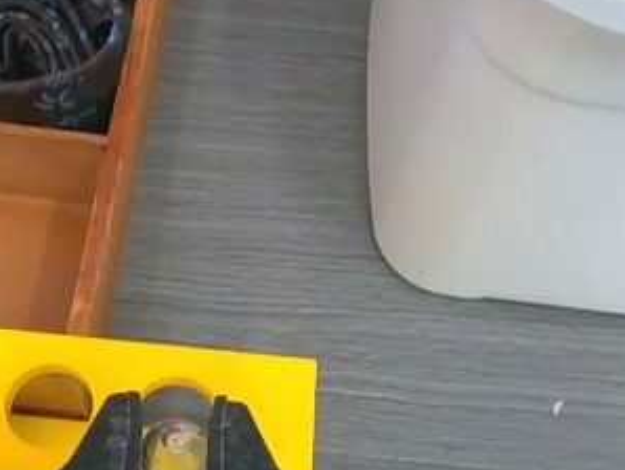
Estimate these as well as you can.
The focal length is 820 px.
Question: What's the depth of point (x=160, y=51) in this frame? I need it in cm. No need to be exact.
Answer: 36 centimeters

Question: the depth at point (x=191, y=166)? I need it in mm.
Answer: 341 millimeters

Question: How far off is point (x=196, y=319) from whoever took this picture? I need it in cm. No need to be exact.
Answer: 31 centimeters

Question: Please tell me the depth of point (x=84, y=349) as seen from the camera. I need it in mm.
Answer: 202 millimeters

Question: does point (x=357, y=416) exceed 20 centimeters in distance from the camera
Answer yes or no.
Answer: Yes

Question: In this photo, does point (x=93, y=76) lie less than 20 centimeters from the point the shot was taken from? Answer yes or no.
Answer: No

